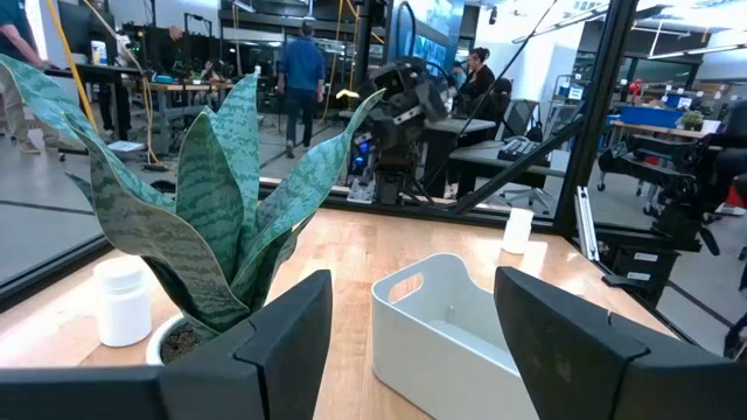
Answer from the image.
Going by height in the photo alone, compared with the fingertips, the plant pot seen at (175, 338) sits lower.
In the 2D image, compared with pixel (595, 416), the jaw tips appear higher.
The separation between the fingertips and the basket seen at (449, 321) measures 33.8 centimeters.
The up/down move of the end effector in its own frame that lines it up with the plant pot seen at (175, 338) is 11.0 centimeters down.
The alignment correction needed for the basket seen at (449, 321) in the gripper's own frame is 7.1 centimeters right and 20.3 centimeters down.
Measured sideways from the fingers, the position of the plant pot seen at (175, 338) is 14.6 centimeters left.
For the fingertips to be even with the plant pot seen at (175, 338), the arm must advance 11.2 centimeters.
